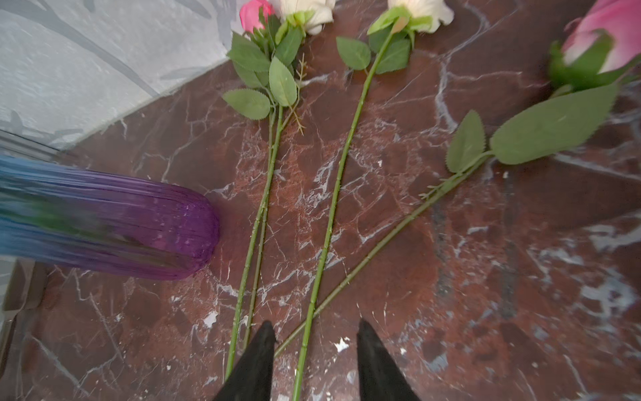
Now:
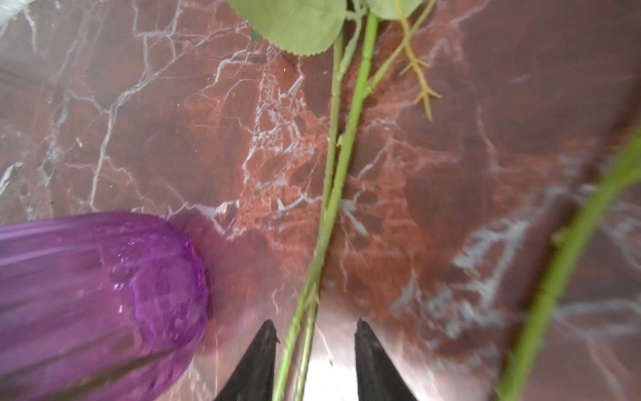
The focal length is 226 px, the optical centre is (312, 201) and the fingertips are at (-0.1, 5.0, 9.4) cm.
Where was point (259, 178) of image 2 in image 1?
[243, 170]
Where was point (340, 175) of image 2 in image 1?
[272, 158]
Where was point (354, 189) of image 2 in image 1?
[279, 165]
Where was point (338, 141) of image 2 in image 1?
[272, 147]
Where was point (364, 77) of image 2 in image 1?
[279, 124]
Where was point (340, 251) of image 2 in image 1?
[275, 189]
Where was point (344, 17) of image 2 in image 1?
[270, 106]
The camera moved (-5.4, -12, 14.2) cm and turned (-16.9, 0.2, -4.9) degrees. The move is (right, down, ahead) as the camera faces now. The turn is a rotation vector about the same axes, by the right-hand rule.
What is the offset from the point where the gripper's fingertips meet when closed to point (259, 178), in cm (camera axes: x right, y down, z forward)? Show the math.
Same point in image 1: (243, 170)
Lens distortion: small
Corrected for the turn = (243, 170) rotated by (16.9, -0.2, 4.9) degrees = (242, 90)
Shift in y = 90 - 178 = -88 px
Pixels from centre = 90 - 201 = -111 px
Depth = (focal length * move down - pixels from centre * move ahead) / shift = (226 * (-12) - (-111) * 14.2) / (-88) = (-2712 - (-1576.2)) / (-88) = -1135.8 / (-88) = 12.9 cm
Right of the camera = (x - centre x) * depth / focal length = (259 - 312) * 12.9 / 226 = -3.0 cm
Down from the camera = (y - centre y) * depth / focal length = (178 - 201) * 12.9 / 226 = -1.3 cm
Offset = (right, down, depth) - fingertips = (-3.0, -1.3, 12.9) - (-0.1, 5.0, 9.4) = (-2.9, -6.3, 3.5) cm
Would closing now pinch that exact spot? no
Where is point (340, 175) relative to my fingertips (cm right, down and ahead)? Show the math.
Same point in image 1: (272, 158)
Lens distortion: small
Corrected for the turn = (272, 158) rotated by (16.9, -0.2, 4.9) degrees = (274, 79)
Shift in y = 79 - 175 = -96 px
Pixels from centre = 79 - 201 = -122 px
Depth = (focal length * move down - pixels from centre * move ahead) / shift = (226 * (-12) - (-122) * 14.2) / (-96) = (-2712 - (-1732.4)) / (-96) = -979.6 / (-96) = 10.2 cm
Right of the camera = (x - centre x) * depth / focal length = (340 - 312) * 10.2 / 226 = 1.3 cm
Down from the camera = (y - centre y) * depth / focal length = (175 - 201) * 10.2 / 226 = -1.2 cm
Offset = (right, down, depth) - fingertips = (1.3, -1.2, 10.2) - (-0.1, 5.0, 9.4) = (1.4, -6.2, 0.8) cm
Would closing now pinch that exact spot? no
